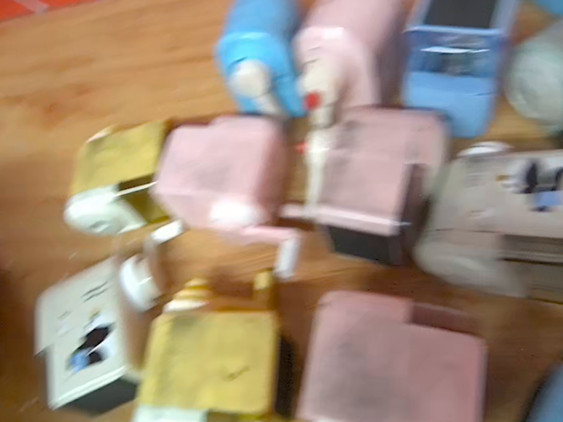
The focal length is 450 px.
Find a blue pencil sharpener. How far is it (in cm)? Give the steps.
Location: (466, 6)
Edge pixels: (406, 39), (501, 59)
Size in the image = √((501 - 406)² + (59 - 39)²) = 97 px
Actual size ≈ 5.5 cm
Distance = focal length × actual size / size in the image = 450 × 5.5 / 97 = 25.5 cm
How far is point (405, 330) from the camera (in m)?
0.21
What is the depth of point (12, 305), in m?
0.37
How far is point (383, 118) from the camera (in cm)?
27.2
